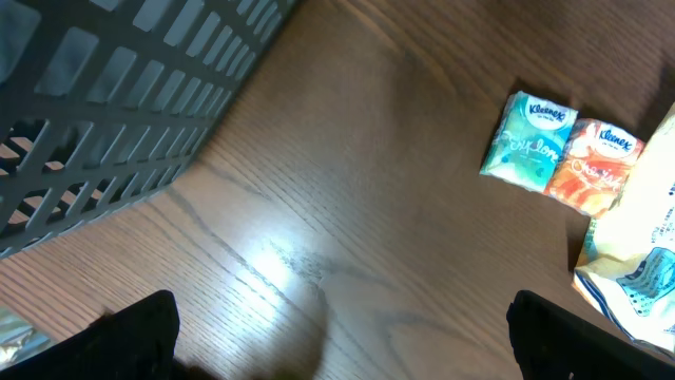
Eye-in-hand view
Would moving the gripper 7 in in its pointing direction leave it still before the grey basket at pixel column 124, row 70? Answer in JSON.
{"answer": false}
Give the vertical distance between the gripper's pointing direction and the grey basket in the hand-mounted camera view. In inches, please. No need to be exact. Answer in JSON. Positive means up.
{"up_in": 2}
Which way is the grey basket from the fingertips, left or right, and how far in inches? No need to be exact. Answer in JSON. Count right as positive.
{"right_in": -4}
